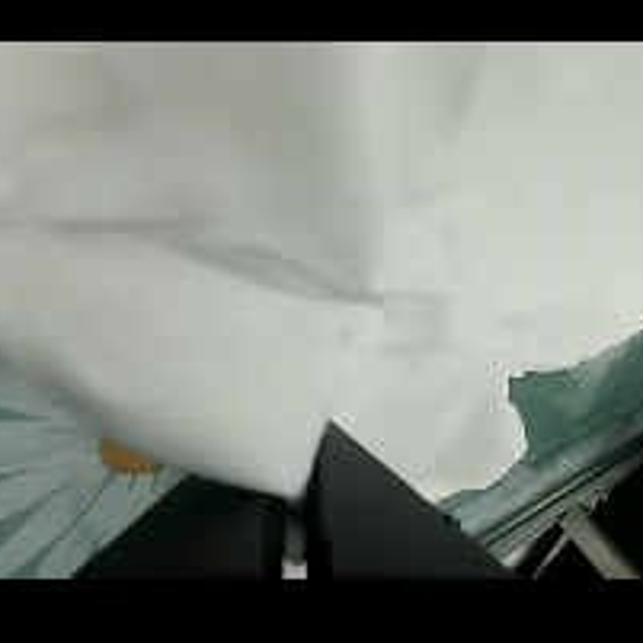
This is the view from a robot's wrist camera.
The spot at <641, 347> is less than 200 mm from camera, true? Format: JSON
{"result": false}
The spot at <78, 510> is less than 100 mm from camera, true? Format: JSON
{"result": false}
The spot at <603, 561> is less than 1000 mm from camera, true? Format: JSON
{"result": true}
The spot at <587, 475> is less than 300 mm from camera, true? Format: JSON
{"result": false}
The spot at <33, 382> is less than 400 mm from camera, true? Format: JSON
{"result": true}
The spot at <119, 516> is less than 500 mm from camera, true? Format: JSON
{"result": true}
